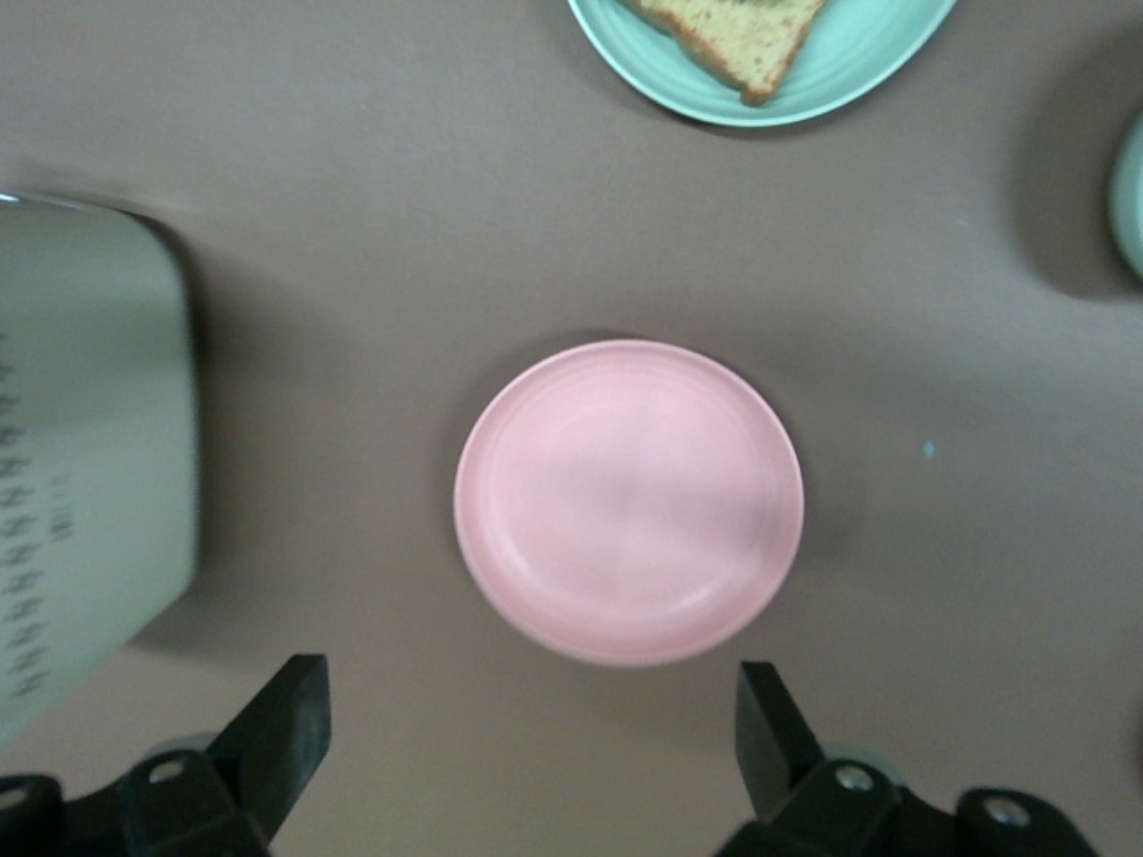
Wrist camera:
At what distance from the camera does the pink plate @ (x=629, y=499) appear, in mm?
418 mm
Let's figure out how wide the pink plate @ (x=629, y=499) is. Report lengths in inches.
7.9 in
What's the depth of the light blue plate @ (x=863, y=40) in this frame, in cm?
33.2 cm
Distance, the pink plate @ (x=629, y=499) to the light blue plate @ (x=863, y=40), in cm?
26.7 cm
